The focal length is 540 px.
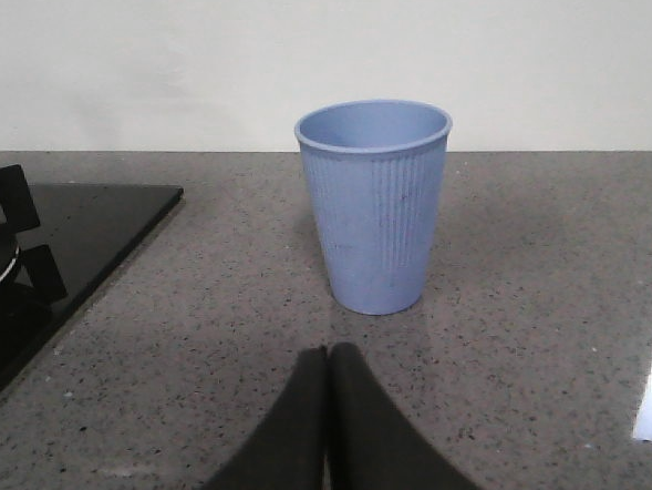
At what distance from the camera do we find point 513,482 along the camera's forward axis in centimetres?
21.8

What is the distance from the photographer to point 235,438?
9.70 inches

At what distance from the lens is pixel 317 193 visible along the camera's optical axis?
28.1 centimetres

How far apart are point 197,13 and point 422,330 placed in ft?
1.25

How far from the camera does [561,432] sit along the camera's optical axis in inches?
9.31

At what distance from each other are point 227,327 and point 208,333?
0.43 inches

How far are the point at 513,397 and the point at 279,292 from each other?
0.15m

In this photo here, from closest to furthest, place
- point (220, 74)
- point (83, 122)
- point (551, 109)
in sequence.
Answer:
1. point (551, 109)
2. point (220, 74)
3. point (83, 122)

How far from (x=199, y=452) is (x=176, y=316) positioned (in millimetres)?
106

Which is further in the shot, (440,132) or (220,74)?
(220,74)

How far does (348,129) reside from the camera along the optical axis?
0.32m

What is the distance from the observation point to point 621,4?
44.2cm

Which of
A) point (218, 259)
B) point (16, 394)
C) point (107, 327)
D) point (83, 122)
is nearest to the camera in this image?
point (16, 394)

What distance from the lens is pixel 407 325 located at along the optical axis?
0.30 metres

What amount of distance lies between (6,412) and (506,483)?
0.770ft

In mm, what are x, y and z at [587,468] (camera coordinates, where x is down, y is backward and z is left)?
(90, -220, -105)

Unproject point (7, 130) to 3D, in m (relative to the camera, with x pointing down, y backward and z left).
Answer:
(-0.129, -0.617, 0.358)

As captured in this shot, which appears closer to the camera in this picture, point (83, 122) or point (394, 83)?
point (394, 83)

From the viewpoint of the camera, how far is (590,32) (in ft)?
1.50

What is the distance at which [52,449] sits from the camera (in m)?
0.25

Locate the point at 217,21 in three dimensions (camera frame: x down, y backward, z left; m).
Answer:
(-0.210, -0.513, 0.102)

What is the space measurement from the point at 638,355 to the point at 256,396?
0.630 feet

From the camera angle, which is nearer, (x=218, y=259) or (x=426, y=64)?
(x=218, y=259)
